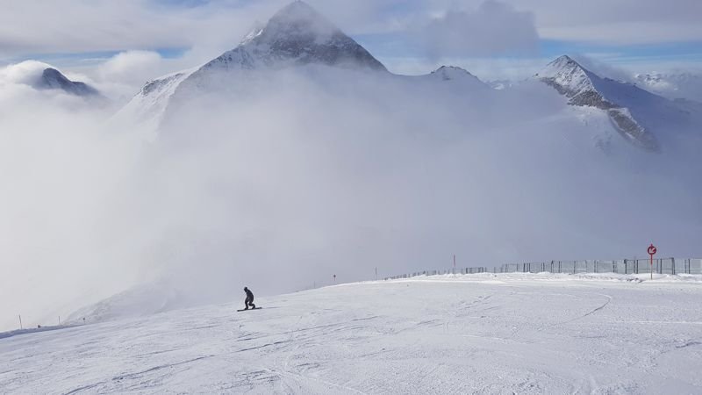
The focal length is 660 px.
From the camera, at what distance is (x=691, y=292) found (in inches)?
1047

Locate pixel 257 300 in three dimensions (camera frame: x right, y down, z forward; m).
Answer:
(-5.97, 6.59, 42.44)

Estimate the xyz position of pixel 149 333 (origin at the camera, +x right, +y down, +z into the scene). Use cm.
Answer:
(-763, 517, 2519)

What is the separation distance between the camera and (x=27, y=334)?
31812 mm

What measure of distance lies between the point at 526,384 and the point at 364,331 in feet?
28.6

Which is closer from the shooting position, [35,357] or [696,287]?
[35,357]

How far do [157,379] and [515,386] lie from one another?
8262 mm

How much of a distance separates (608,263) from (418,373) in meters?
28.9

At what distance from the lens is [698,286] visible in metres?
28.5

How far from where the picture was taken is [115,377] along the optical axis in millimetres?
16359

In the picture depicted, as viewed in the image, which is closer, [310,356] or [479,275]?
[310,356]

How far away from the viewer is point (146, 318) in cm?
3372

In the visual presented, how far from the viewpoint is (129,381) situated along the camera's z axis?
51.5ft

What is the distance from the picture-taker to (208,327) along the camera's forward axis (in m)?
25.8

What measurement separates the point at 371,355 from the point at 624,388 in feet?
21.3

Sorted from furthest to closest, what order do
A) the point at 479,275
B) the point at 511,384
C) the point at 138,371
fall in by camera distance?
the point at 479,275
the point at 138,371
the point at 511,384

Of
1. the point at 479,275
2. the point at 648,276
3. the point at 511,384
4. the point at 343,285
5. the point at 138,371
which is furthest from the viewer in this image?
the point at 343,285

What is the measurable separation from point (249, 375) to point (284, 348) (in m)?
3.45

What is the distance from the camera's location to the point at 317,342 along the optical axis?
64.2 feet

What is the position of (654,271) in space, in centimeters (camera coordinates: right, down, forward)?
(1705, 417, 3738)

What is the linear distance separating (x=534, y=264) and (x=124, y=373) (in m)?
35.6

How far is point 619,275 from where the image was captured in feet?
116

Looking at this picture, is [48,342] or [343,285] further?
[343,285]
